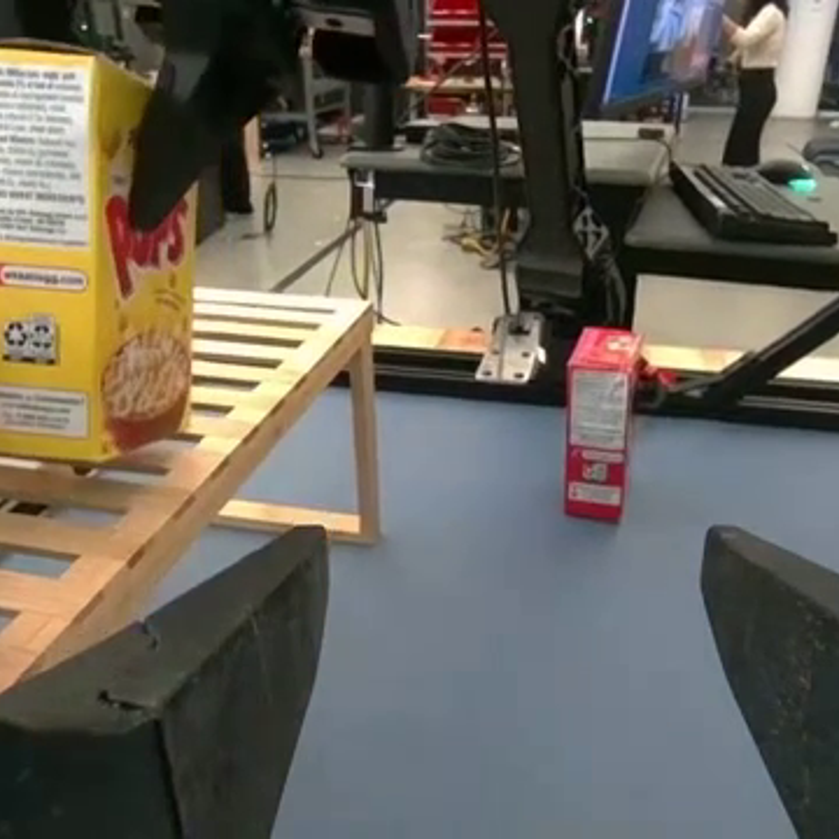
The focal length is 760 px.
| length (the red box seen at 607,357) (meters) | 0.133 |
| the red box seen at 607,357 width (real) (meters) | 0.041 |
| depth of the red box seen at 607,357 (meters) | 0.498 |
